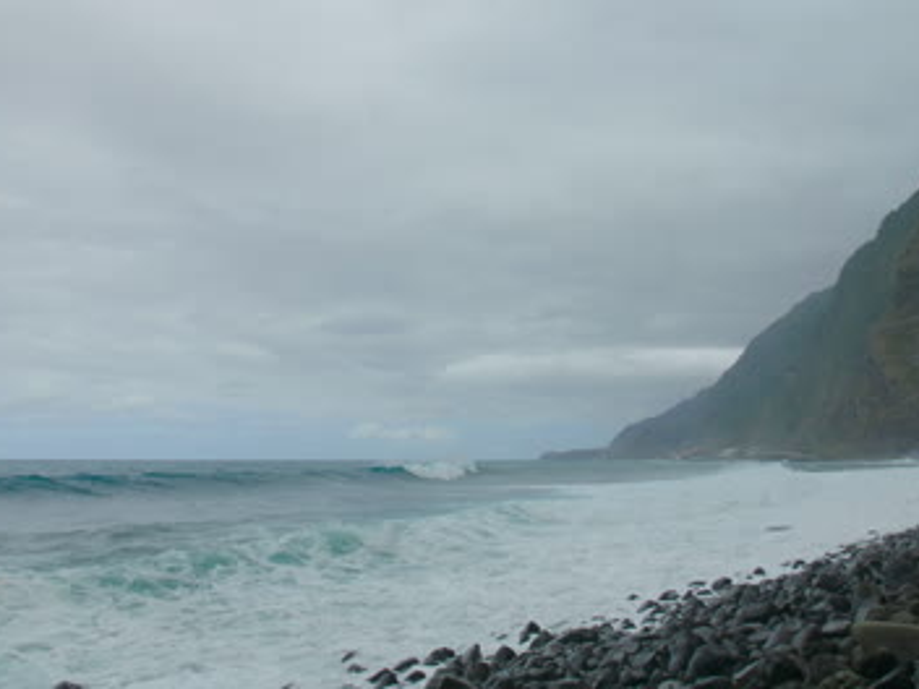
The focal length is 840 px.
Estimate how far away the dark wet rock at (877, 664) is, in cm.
568.4
